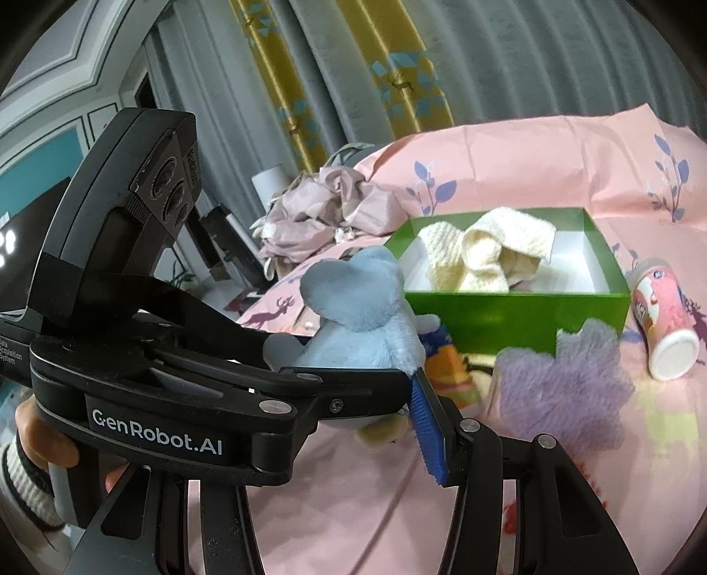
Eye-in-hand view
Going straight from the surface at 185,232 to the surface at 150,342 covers 2.57 m.
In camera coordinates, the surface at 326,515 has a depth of 0.15 m.
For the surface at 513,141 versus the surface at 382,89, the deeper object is the surface at 382,89.
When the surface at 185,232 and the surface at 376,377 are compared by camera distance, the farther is the surface at 185,232.
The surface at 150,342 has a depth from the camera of 0.07 m.
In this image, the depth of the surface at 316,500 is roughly 0.16 m.
